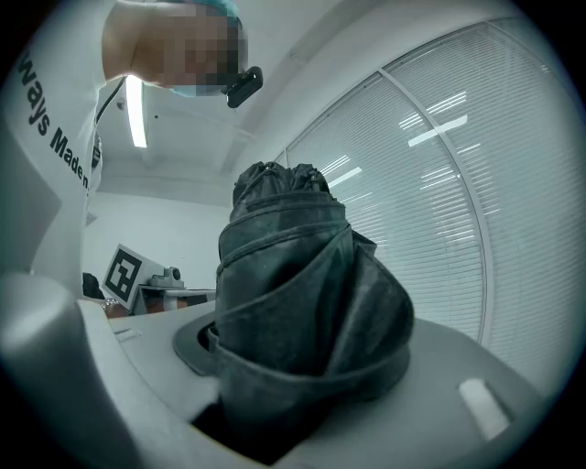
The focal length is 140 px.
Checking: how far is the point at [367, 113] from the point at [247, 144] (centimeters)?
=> Approximately 276.9 centimeters
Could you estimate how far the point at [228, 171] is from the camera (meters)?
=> Approximately 3.494 meters
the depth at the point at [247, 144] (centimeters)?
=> Approximately 280.9 centimeters
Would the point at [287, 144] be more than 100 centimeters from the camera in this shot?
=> Yes
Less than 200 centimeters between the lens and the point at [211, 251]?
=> No
